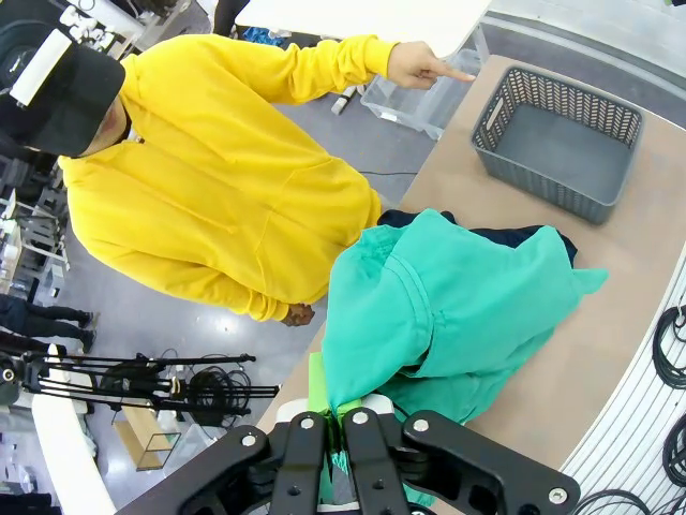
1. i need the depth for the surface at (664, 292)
0.542 metres
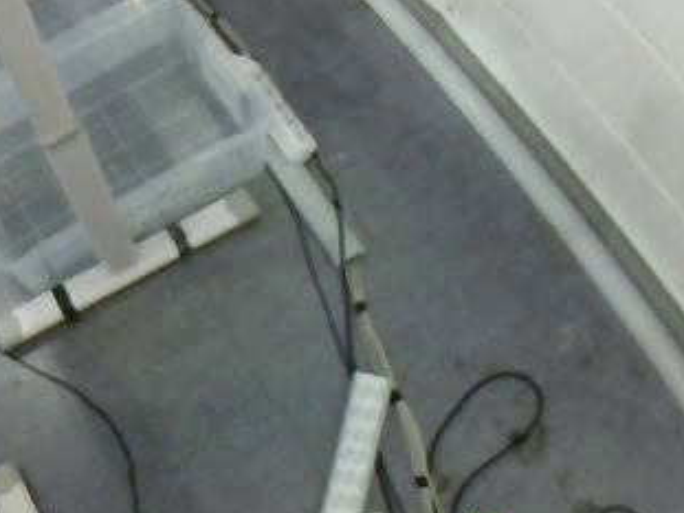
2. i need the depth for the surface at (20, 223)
1.380 metres
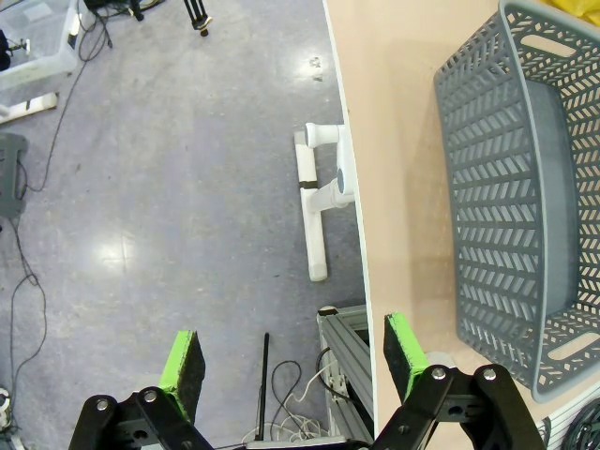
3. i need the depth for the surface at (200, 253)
1.132 metres
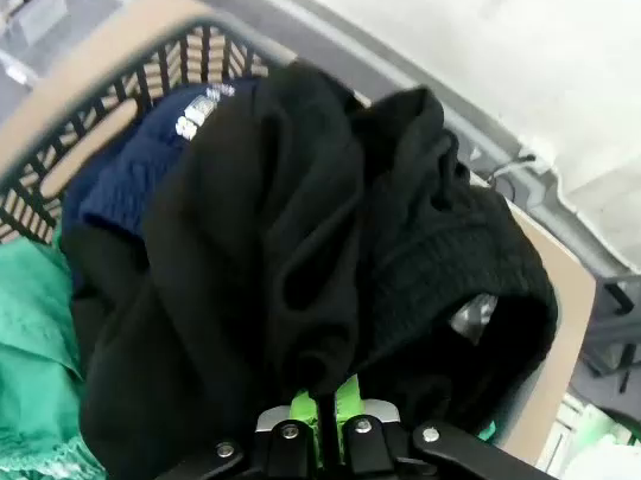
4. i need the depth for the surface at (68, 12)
1.237 metres
